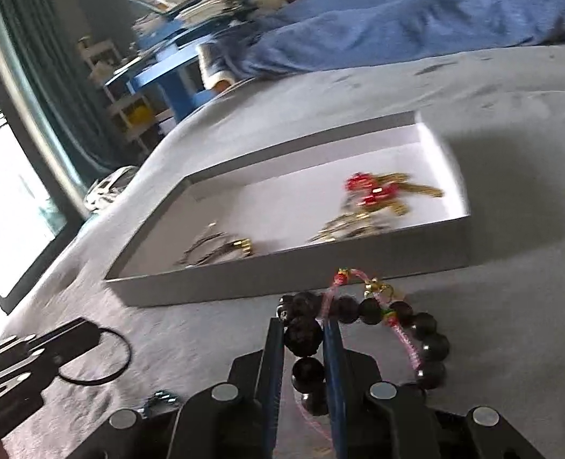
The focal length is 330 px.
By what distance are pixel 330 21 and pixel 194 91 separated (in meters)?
1.372

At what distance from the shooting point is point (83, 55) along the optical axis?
5.641 ft

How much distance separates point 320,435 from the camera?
0.130 meters

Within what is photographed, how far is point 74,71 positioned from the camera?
5.456 feet

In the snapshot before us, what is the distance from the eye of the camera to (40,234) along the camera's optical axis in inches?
69.15

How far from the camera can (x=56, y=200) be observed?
71.09 inches

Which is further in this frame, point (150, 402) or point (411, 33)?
point (411, 33)

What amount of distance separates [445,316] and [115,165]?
2168 mm

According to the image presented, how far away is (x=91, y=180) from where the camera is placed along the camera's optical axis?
182.3 centimetres

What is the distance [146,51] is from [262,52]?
875 mm

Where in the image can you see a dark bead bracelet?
[358, 321]

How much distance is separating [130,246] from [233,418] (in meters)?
0.280

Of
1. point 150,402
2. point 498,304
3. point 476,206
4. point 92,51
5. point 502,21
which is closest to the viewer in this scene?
point 498,304

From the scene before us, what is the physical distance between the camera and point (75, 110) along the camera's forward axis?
66.62 inches

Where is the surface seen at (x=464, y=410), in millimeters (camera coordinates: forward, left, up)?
(110, -77, -76)

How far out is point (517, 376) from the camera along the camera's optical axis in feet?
0.358

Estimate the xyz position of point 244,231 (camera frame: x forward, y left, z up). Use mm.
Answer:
(308, 36, -2)

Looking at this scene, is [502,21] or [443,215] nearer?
[443,215]
